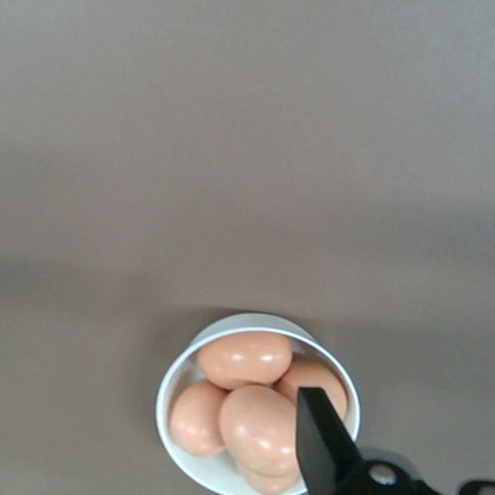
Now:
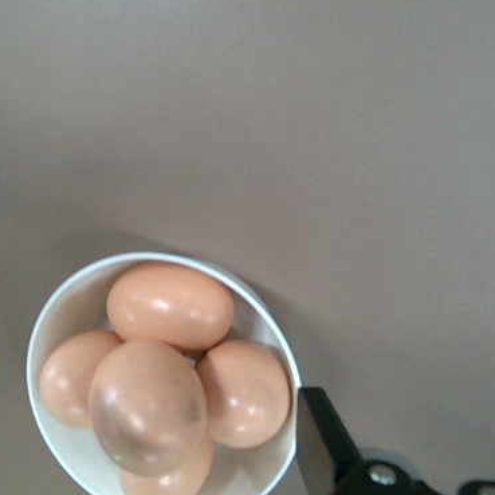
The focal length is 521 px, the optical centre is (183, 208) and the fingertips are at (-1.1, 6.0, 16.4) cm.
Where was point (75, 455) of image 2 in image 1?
[209, 474]
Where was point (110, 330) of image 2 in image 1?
[204, 380]
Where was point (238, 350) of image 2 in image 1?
[302, 372]
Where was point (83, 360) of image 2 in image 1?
[199, 410]
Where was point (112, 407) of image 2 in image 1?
[245, 440]
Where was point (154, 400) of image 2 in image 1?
[275, 429]
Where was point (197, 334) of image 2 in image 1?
[271, 369]
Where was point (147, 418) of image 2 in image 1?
[271, 441]
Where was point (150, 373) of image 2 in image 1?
[269, 413]
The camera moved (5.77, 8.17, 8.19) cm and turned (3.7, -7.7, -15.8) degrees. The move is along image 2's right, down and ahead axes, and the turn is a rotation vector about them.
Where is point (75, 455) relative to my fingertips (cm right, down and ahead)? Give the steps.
Match in image 1: (209, 474)
Lens distortion: small
Corrected for the turn = (209, 474) rotated by (-3.7, 7.7, 15.8) degrees = (199, 526)
Disparity in x = 199 − 75 = 124 px
Pixels from centre = 199 − 183 = 16 px
Depth = (focal length × move right − pixels from centre × move ahead) ÷ disparity = (521 × 5.77 − 16 × 8.19) ÷ 124 = (3006.17 − 131.04) ÷ 124 = 2875.13 ÷ 124 = 23.2 cm
Right of the camera = (x − centre x) × depth ÷ focal length = (75 − 183) × 23.2 ÷ 521 = -4.8 cm
Down from the camera = (y − centre y) × depth ÷ focal length = (455 − 208) × 23.2 ÷ 521 = 11.0 cm
From the fingertips = (right, down, depth) − fingertips = (-4.8, 11.0, 23.2) − (-1.1, 6.0, 16.4) = (-3.7, 5.0, 6.8) cm
Between the fingers? no
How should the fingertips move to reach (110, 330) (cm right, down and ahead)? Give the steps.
Match in image 1: (204, 380)
Lens distortion: small
Corrected for the turn = (204, 380) rotated by (-3.7, 7.7, 15.8) degrees = (221, 428)
Disparity in x = 221 − 110 = 111 px
Pixels from centre = 221 − 183 = 38 px
Depth = (focal length × move right − pixels from centre × move ahead) ÷ disparity = (521 × 5.77 − 38 × 8.19) ÷ 111 = (3006.17 − 311.22) ÷ 111 = 2694.95 ÷ 111 = 24.3 cm
Right of the camera = (x − centre x) × depth ÷ focal length = (110 − 183) × 24.3 ÷ 521 = -3.4 cm
Down from the camera = (y − centre y) × depth ÷ focal length = (330 − 208) × 24.3 ÷ 521 = 5.7 cm
From the fingertips = (right, down, depth) − fingertips = (-3.4, 5.7, 24.3) − (-1.1, 6.0, 16.4) = (-2.3, -0.3, 7.9) cm
Between the fingers? no
